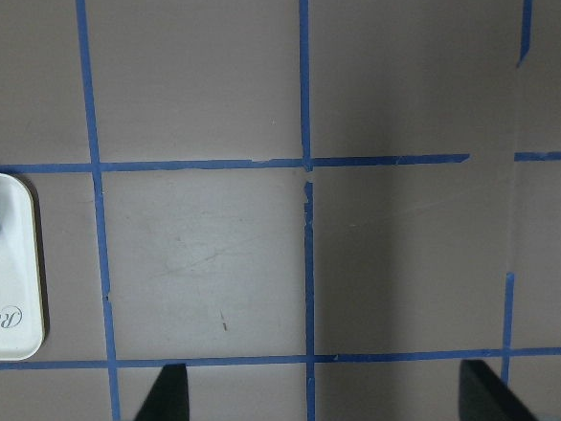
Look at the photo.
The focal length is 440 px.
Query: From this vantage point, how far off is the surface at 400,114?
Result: approximately 49.9cm
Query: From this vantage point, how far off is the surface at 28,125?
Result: approximately 50.2cm
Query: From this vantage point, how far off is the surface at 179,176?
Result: approximately 51.0cm
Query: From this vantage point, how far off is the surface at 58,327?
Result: approximately 53.8cm
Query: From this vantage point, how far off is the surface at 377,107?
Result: approximately 49.8cm
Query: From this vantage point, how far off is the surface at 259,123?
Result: approximately 50.1cm
